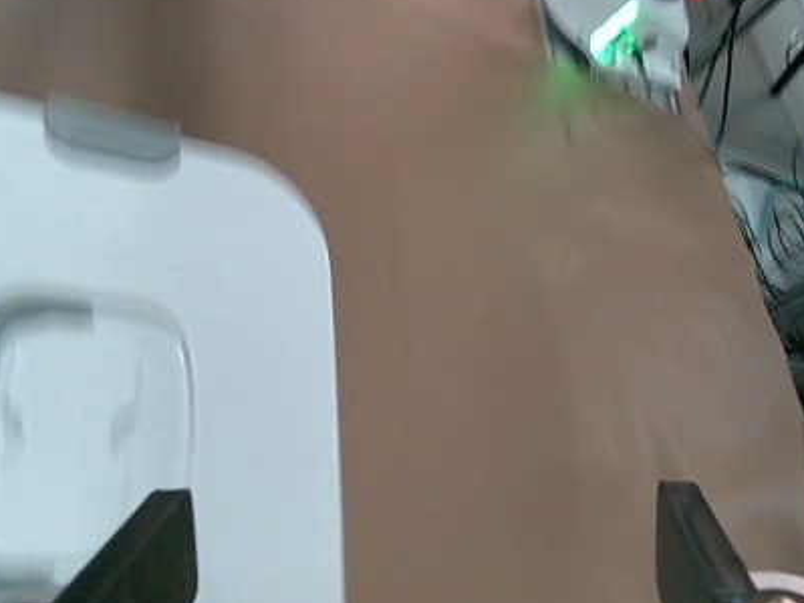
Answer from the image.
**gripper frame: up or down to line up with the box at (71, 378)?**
down

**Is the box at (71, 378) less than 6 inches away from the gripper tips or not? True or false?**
false

